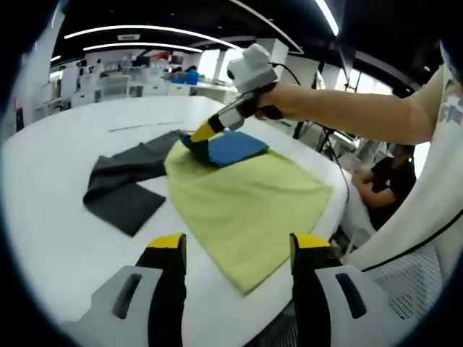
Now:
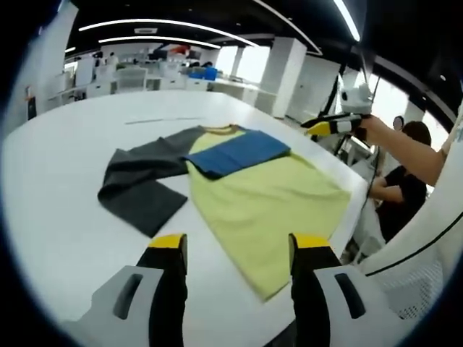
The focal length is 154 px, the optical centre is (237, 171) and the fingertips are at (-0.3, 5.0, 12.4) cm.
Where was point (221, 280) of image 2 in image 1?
[202, 276]
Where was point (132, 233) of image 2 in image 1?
[116, 234]
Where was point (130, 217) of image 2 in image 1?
[114, 219]
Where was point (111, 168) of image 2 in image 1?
[94, 173]
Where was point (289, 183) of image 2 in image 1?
[266, 180]
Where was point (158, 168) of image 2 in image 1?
[138, 172]
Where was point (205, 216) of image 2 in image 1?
[183, 215]
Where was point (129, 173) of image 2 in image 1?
[112, 177]
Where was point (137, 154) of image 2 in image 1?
[118, 159]
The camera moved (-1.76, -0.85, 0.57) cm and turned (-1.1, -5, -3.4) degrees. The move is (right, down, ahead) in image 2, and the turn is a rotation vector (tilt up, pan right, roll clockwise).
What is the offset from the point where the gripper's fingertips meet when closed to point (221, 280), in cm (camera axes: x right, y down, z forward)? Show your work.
Same point in image 1: (202, 276)
Lens distortion: too large to triangulate
Estimated depth ≈ 13.9 cm
Right of the camera ≈ -1.8 cm
Down from the camera ≈ 12.1 cm
Offset = (right, down, depth) - fingertips = (-1.8, 12.1, 13.9) - (-0.3, 5.0, 12.4) = (-1.5, 7.1, 1.5) cm
Between the fingers? no
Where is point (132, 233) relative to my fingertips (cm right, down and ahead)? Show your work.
Same point in image 1: (116, 234)
Lens distortion: too large to triangulate
Estimated depth ≈ 15.3 cm
Right of the camera ≈ -13.6 cm
Down from the camera ≈ 8.0 cm
Offset = (right, down, depth) - fingertips = (-13.6, 8.0, 15.3) - (-0.3, 5.0, 12.4) = (-13.3, 3.0, 2.9) cm
Between the fingers? no
